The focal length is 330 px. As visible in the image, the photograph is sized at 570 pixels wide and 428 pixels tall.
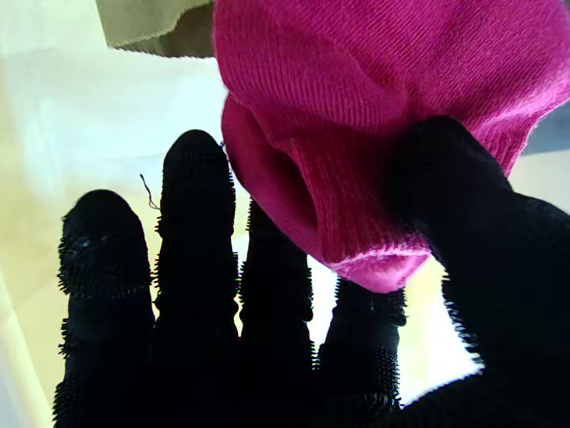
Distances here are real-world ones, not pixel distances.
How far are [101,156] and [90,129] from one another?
2.9cm

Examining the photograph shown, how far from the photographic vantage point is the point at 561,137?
0.630 m

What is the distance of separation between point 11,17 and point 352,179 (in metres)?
0.402

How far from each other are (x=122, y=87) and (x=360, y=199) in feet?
1.124

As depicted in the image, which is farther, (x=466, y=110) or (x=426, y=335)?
(x=426, y=335)

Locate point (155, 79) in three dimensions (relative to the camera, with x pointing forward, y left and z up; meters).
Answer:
(0.352, 0.143, 0.148)

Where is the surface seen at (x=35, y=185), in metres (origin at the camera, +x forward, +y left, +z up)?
(0.293, 0.235, 0.027)

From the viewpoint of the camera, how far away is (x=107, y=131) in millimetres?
326

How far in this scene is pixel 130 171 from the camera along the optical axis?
0.331 m

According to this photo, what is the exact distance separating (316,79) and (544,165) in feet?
2.450

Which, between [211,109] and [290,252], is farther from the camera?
[211,109]

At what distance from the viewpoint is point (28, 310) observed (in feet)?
0.918

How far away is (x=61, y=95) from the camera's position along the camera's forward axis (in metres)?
0.313

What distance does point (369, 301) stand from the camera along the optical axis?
0.383 feet

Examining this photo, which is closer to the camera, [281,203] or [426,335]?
[281,203]

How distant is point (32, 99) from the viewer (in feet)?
0.993

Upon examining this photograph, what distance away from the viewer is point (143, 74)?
1.136ft

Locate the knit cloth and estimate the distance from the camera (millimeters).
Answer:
[368,119], 87 millimeters
